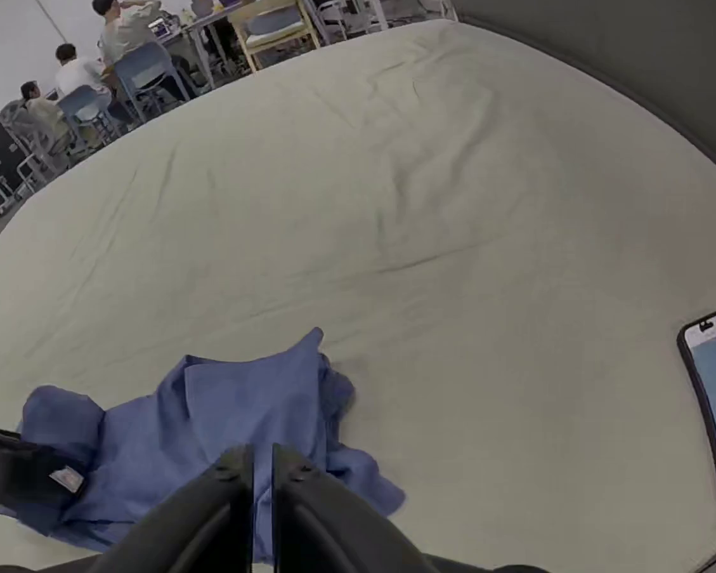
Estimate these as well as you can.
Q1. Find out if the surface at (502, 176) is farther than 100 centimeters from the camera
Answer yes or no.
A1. No.

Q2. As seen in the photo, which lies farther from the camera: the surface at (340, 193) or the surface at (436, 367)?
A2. The surface at (340, 193), I'd say.

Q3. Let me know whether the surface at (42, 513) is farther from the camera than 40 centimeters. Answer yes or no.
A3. No.

